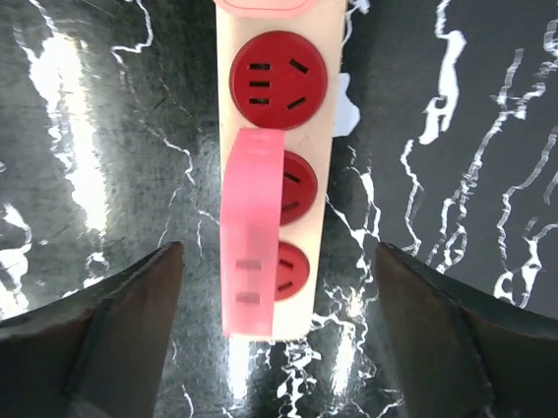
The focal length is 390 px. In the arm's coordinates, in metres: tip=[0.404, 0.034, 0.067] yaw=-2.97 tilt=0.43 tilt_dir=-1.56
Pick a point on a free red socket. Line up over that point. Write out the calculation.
Free red socket: pixel (279, 79)
Going straight down, the gripper lands at: (274, 223)
Gap right in the picture ≈ 0.003 m
Gap up in the picture ≈ 0.061 m
Picture right, in the arm's axes = (cos(yaw), sin(yaw)) = (cos(-2.97), sin(-2.97)) = (-0.985, -0.171)
Picture up, in the arm's axes = (-sin(yaw), cos(yaw)) = (0.171, -0.985)
Move = gap right × picture right + gap up × picture up = 0.003 × (-0.985, -0.171) + 0.061 × (0.171, -0.985) = (0.007, -0.061) m
Goal = tip + move = (0.404, 0.034) + (0.007, -0.061) = (0.411, -0.027) m
Distance to move = √(0.007² + (-0.061)²) = 0.061 m
Lined up already (within 0.02 m)? 0.061 ≥ 0.02, so no
